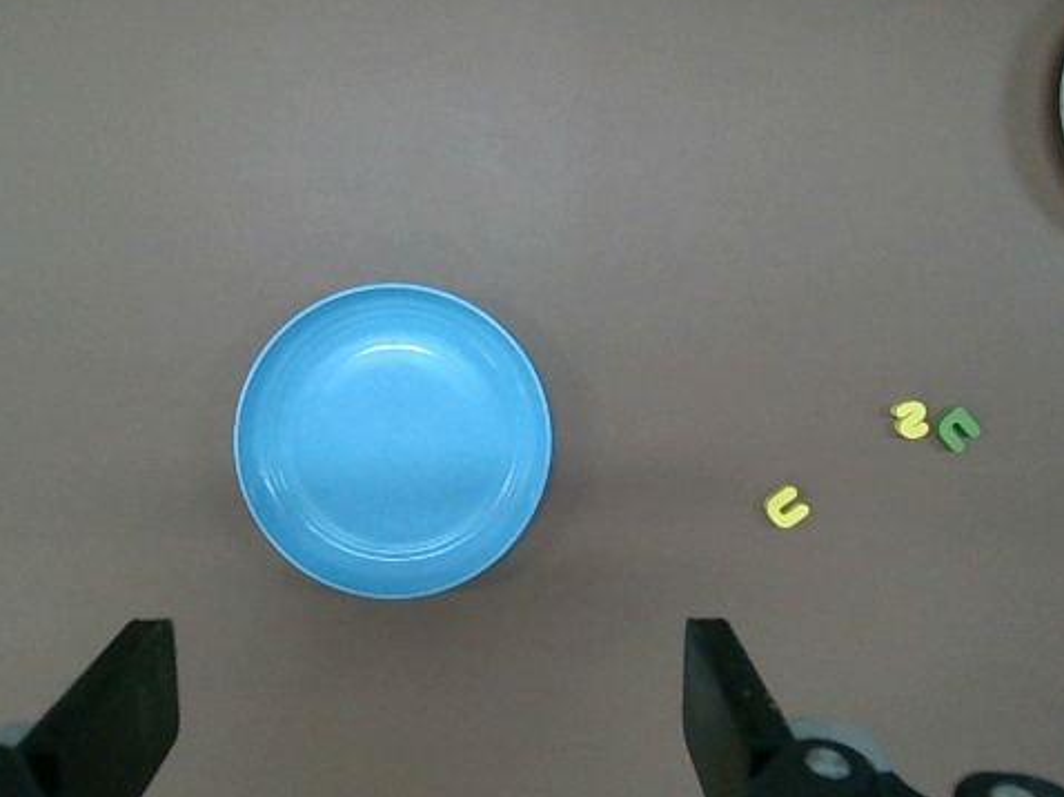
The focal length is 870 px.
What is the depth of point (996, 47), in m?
0.566
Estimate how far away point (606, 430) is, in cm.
56.4
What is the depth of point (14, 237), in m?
0.550
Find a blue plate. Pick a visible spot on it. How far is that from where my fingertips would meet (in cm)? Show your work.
Where the fingertips would meet: pixel (433, 636), depth ≈ 16.4 cm
Blue plate: pixel (395, 417), depth ≈ 55.4 cm
Forward = object depth − fingertip depth = 55.4 − 16.4 = 39.0 cm
Right of the fingertips ≈ -4.9 cm
Down from the fingertips ≈ 0.6 cm
Straight-line distance = √(forward² + right² + down²) = √(39.0² + (-4.9)² + 0.6²) = 39.3 cm
